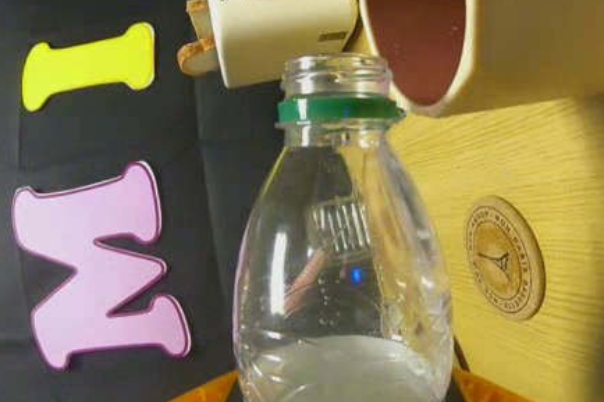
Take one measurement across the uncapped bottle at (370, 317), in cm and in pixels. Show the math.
True size ≈ 5.6 cm
Endpoints: (234, 317), (450, 317)
Apparent size = 450 − 234 = 216 px
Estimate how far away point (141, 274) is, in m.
0.649
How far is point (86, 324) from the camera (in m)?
0.617
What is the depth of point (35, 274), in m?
0.621
